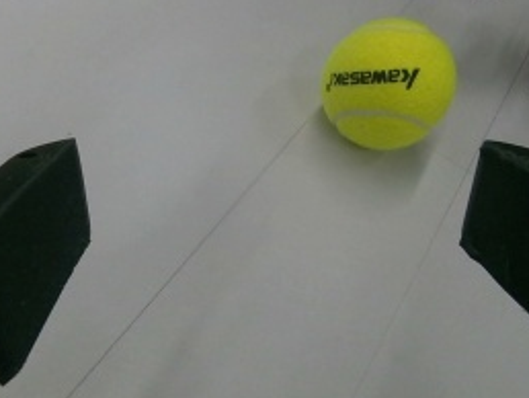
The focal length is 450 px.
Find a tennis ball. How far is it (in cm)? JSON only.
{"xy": [388, 83], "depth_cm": 20.5}
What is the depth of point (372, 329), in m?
0.20
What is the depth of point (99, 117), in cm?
23.1
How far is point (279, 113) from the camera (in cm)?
25.7
